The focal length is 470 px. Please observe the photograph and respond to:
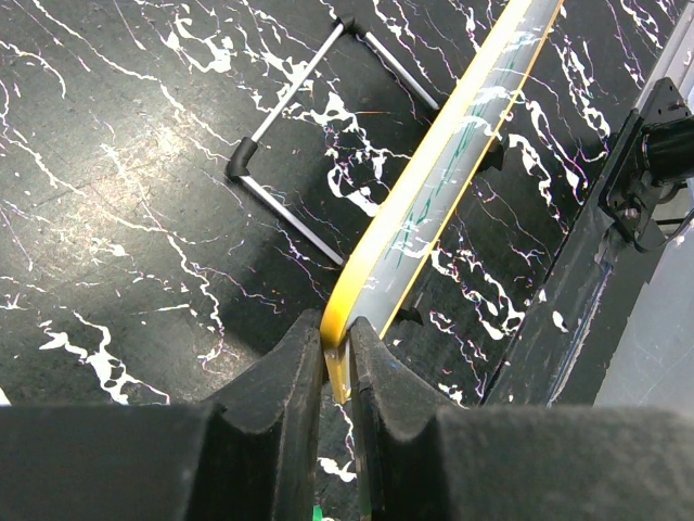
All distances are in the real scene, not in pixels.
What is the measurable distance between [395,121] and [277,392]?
30.5cm

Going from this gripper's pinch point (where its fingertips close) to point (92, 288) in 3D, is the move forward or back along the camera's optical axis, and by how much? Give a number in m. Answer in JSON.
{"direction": "forward", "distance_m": 0.103}

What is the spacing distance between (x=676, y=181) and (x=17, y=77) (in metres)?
0.579

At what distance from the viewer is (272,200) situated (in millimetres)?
303

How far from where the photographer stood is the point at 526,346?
41.2cm

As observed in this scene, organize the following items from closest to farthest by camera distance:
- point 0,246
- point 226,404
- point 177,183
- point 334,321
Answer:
1. point 226,404
2. point 334,321
3. point 0,246
4. point 177,183

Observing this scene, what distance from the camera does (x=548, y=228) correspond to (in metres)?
0.433

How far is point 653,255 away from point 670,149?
0.375 feet

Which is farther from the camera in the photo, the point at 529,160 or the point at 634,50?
the point at 634,50

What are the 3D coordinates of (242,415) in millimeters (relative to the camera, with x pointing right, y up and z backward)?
(-16, -24, -72)

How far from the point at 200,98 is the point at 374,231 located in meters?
0.220

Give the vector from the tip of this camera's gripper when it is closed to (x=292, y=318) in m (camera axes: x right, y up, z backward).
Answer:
(-0.032, -0.019, -0.158)

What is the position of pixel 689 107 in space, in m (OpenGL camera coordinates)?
(0.410, 0.183, -0.562)

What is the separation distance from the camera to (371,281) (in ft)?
0.410

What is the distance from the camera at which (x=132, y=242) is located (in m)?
0.264

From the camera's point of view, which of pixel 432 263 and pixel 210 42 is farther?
pixel 432 263

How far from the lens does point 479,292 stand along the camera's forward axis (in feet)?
1.273

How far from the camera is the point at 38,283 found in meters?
0.241

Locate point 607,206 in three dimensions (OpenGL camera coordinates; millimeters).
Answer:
(257, 53, -462)

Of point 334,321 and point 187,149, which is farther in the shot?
point 187,149

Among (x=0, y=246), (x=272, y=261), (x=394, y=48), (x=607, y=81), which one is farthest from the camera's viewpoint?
(x=607, y=81)

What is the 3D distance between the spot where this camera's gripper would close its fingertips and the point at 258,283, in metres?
0.158

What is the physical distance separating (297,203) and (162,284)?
0.330 ft

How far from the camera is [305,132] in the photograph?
320 millimetres

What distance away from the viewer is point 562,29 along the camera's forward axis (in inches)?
17.99

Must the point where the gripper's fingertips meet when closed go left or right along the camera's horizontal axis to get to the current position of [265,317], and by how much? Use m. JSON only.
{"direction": "left", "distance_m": 0.048}

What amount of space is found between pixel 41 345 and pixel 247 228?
129mm
